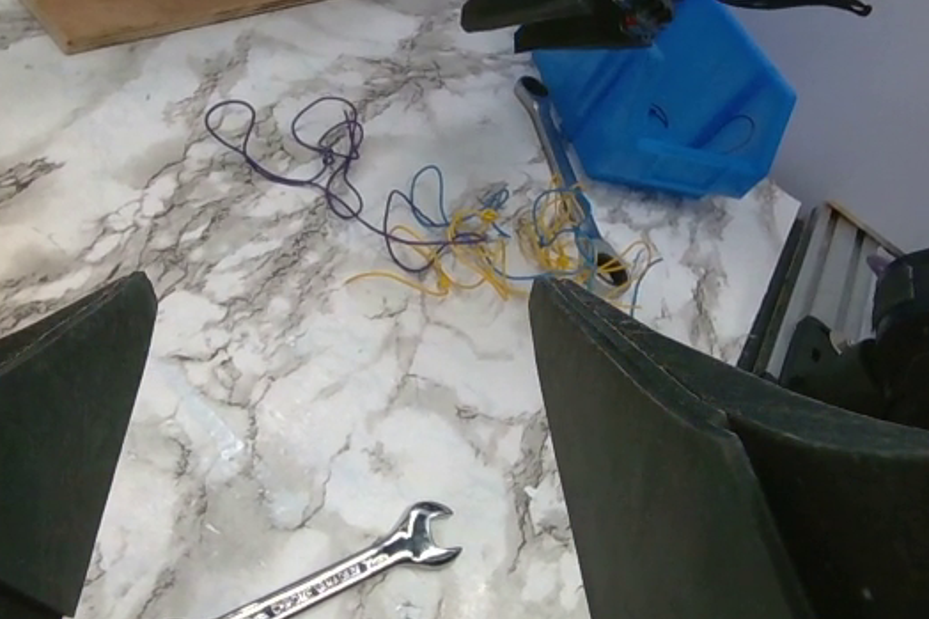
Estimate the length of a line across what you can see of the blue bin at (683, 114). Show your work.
Real span ~ 18.1 cm
Opposite edges: (576, 151), (774, 67)
Span in the image = sqrt((774 - 576)**2 + (151 - 67)**2) = 215 px
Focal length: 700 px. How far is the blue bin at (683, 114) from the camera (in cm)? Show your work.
Depth = focal length * real span / span in the image = 700 * 18.1 / 215 = 58.9 cm
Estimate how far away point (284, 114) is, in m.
0.481
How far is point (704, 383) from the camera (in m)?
0.090
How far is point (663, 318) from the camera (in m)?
0.490
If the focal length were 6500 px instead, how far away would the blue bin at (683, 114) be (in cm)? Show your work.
Depth = focal length * real span / span in the image = 6500 * 18.1 / 215 = 547.2 cm
